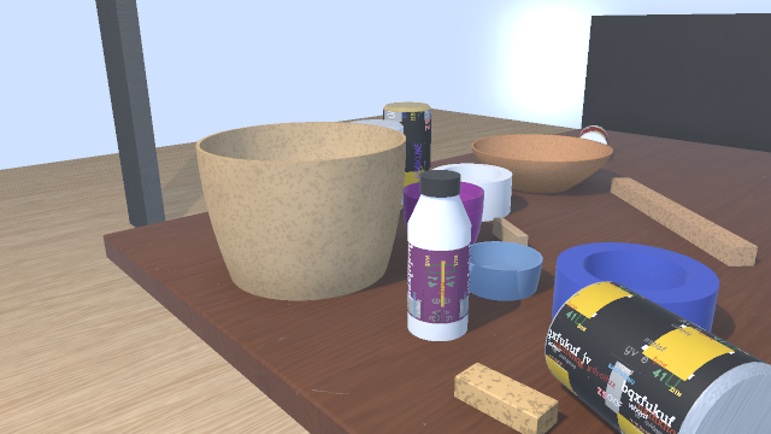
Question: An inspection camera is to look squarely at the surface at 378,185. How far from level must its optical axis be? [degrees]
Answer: Approximately 4 degrees.

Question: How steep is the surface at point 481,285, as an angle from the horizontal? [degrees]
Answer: Approximately 83 degrees.

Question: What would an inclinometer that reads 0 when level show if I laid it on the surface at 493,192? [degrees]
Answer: Approximately 90 degrees.

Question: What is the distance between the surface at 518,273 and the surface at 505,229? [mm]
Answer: Approximately 141mm.

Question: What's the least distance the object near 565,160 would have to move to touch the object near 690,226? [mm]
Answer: Approximately 21mm.

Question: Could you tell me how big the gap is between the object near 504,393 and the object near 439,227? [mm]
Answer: Approximately 57mm.

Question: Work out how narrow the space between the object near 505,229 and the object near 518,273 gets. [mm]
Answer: Approximately 46mm.

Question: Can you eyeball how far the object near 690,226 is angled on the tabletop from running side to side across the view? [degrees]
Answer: Approximately 85 degrees.

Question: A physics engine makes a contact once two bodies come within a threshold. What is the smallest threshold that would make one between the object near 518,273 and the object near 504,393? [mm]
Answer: Approximately 125mm.

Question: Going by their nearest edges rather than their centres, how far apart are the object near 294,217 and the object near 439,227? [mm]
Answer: Approximately 53mm.

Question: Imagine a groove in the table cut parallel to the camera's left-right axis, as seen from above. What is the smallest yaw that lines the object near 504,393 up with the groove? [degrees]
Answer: Approximately 46 degrees.

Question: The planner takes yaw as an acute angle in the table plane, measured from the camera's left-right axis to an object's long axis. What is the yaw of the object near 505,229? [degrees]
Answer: Approximately 76 degrees.

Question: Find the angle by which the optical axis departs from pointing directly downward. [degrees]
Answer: Approximately 72 degrees.

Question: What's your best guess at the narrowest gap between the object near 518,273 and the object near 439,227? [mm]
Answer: Approximately 39mm.

